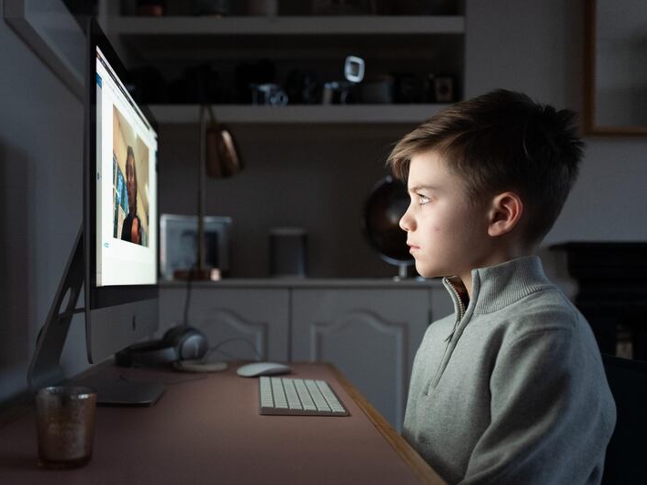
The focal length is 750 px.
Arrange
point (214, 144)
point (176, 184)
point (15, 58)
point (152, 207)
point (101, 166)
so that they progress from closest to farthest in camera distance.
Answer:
1. point (101, 166)
2. point (15, 58)
3. point (152, 207)
4. point (214, 144)
5. point (176, 184)

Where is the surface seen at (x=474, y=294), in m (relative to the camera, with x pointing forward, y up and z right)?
(0.97, -0.07, 0.20)

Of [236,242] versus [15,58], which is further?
[236,242]

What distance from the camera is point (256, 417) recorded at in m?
0.98

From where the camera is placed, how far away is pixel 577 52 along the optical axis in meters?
2.49

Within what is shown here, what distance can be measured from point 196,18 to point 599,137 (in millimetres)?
1382

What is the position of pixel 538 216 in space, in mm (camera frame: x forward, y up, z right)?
(1017, 36, 293)

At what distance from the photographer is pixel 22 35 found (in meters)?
1.25

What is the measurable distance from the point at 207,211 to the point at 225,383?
58.5 inches

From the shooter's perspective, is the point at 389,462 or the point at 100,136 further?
the point at 100,136

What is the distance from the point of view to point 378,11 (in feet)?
8.32

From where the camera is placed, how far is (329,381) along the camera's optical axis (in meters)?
1.34

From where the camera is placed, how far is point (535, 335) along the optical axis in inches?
32.1

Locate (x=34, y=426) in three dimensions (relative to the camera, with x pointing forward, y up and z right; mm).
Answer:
(905, -223, -350)

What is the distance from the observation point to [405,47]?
8.70ft

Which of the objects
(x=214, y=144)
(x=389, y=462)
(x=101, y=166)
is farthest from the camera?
(x=214, y=144)

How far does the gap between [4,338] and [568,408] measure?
33.7 inches

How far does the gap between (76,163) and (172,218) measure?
0.79 meters

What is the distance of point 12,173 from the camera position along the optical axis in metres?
1.20

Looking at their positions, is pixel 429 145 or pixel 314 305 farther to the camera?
pixel 314 305

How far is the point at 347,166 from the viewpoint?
2693mm

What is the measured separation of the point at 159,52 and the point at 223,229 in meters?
0.69

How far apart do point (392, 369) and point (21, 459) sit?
1644 millimetres
